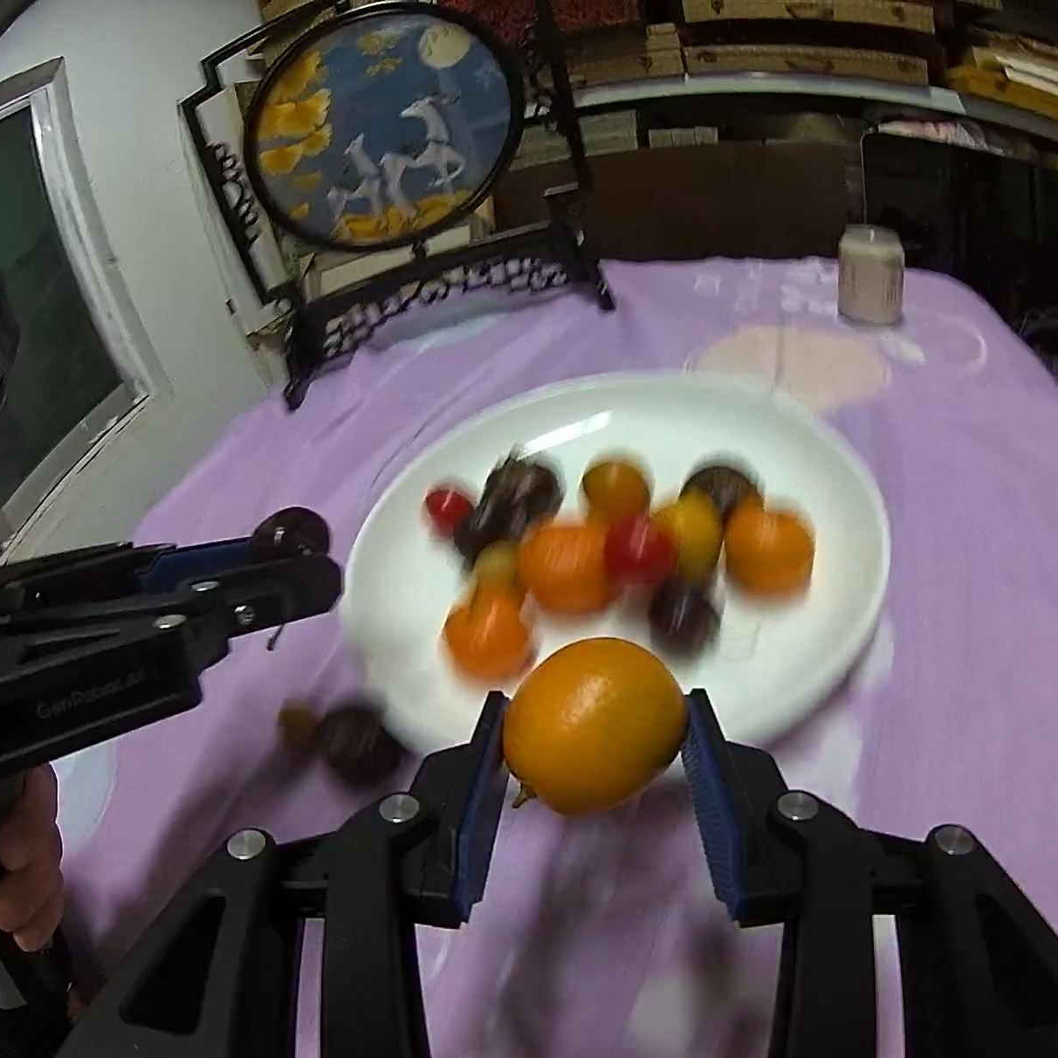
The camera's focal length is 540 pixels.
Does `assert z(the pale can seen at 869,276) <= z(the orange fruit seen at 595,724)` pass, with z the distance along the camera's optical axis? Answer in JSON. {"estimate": "no"}
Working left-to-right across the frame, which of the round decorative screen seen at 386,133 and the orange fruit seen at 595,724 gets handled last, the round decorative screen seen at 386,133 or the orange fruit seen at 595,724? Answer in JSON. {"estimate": "the orange fruit"}
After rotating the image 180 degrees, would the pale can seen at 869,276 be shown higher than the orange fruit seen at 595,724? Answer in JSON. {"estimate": "no"}
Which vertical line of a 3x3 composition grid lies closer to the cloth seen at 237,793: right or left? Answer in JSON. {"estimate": "left"}
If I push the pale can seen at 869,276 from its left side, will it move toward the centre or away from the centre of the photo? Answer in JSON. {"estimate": "away from the centre"}
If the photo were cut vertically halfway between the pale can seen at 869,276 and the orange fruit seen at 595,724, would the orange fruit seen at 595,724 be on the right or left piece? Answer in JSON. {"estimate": "left"}
